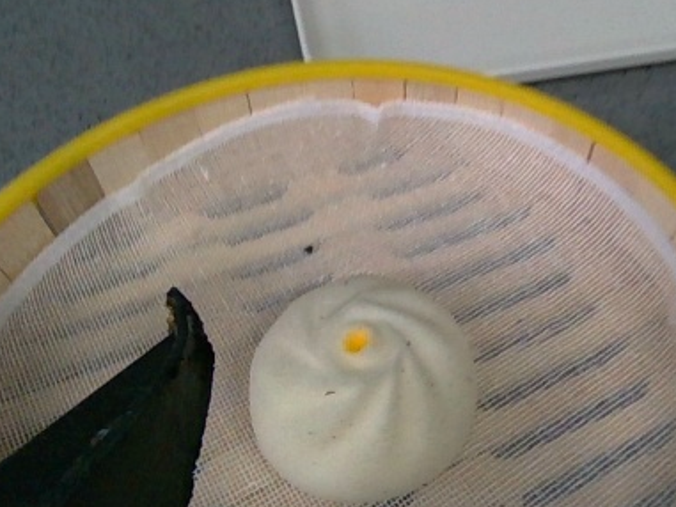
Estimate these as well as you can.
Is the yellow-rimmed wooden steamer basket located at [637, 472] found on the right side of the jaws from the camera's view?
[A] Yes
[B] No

[A]

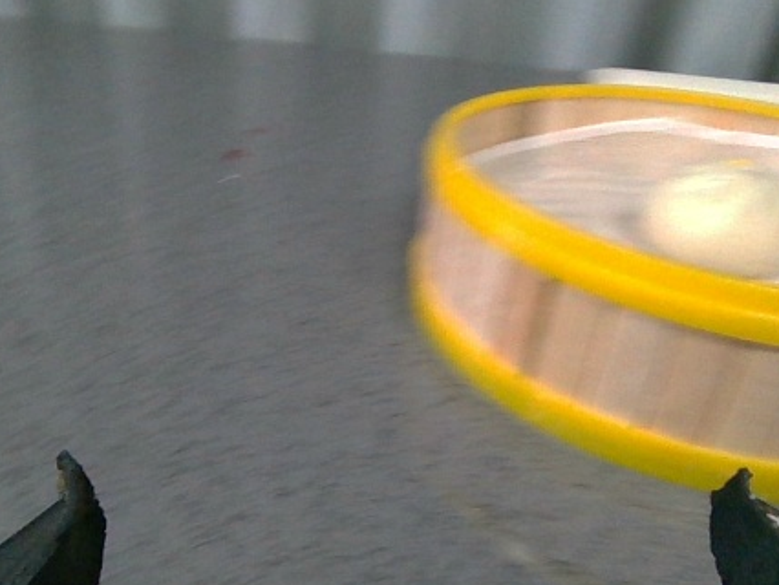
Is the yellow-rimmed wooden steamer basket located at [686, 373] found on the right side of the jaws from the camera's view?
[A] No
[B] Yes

[B]

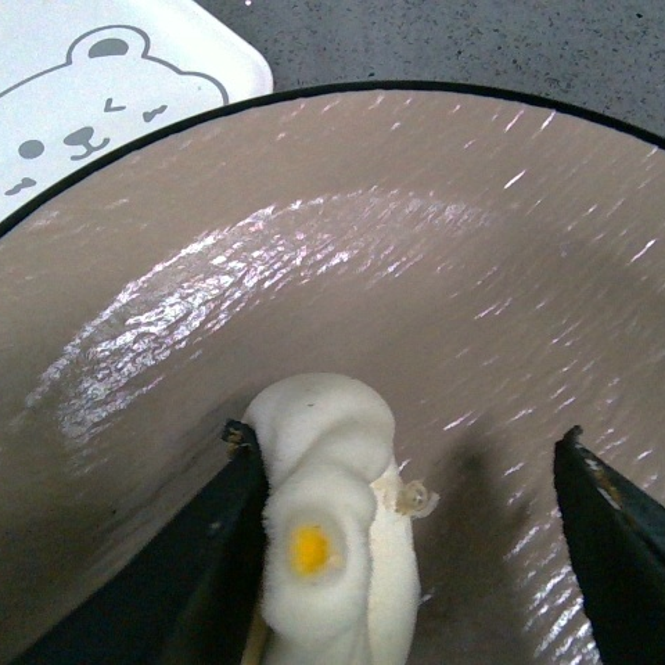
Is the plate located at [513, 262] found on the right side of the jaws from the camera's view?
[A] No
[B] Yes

[B]

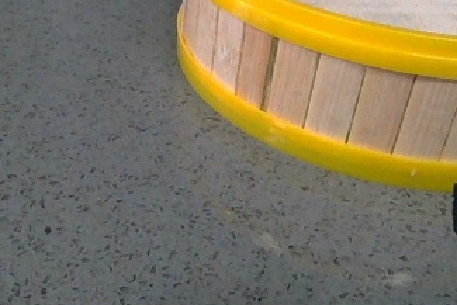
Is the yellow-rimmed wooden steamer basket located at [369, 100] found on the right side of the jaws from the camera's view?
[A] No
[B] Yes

[B]

